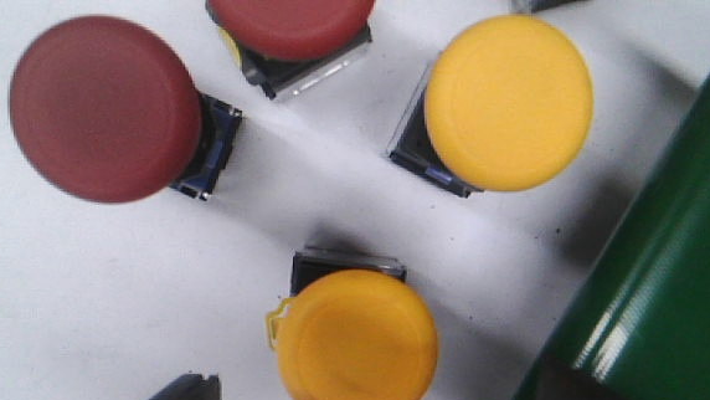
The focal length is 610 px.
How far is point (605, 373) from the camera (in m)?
0.153
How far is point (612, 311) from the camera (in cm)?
15.3
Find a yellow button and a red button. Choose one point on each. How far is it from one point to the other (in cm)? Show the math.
Yellow button: at (508, 98), depth: about 13.5 cm
Red button: at (106, 108), depth: about 12.6 cm
Offset in the image plane: about 8.5 cm
Depth offset = 13.5 - 12.6 = 0.9 cm
Straight-line distance = sqrt(offset in the image plane^2 + depth offset^2) = sqrt(8.5^2 + 0.9^2) = 8.5 cm
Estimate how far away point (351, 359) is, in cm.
14.1
